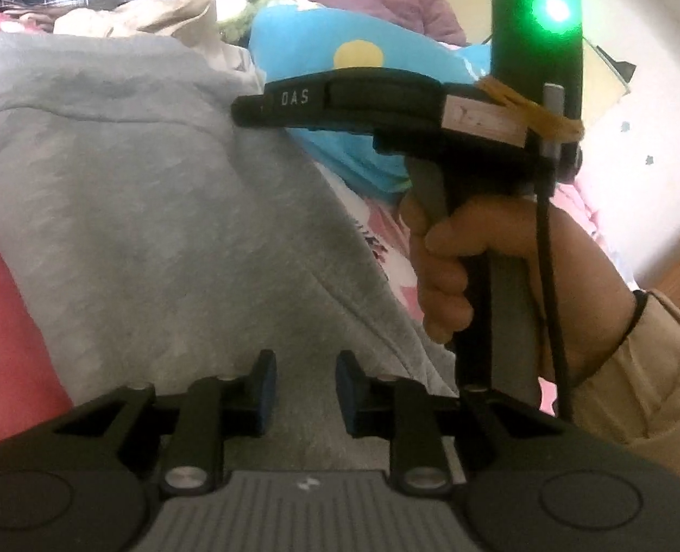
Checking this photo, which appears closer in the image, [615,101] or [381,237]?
[381,237]

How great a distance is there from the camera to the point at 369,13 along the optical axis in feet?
2.77

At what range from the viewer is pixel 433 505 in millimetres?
53

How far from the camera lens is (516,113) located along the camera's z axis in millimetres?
137

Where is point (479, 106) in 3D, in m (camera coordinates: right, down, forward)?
(0.054, -0.064, 0.138)

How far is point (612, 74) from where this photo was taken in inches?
62.75

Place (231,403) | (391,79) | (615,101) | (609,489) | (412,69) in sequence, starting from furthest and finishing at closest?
(615,101)
(412,69)
(391,79)
(231,403)
(609,489)

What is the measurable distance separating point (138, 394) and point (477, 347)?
0.429 feet

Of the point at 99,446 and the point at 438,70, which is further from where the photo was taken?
the point at 438,70

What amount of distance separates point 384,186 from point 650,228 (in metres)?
2.52

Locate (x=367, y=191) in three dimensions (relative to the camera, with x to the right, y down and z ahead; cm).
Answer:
(3.5, -10.1, 48.4)

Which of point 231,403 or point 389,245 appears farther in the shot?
point 389,245

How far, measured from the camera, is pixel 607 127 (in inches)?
75.36

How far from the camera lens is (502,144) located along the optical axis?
0.14 metres

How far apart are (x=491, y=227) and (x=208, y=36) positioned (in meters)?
0.33

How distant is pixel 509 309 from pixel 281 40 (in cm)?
44.3

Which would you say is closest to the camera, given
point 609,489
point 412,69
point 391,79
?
point 609,489

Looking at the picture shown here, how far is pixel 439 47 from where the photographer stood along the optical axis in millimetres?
428

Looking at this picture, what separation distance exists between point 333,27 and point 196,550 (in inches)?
19.57

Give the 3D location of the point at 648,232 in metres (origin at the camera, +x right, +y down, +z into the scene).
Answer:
(2.000, -0.255, 2.048)

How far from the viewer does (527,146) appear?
141 millimetres

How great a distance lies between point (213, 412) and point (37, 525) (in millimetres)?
45

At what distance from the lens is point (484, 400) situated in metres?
0.09
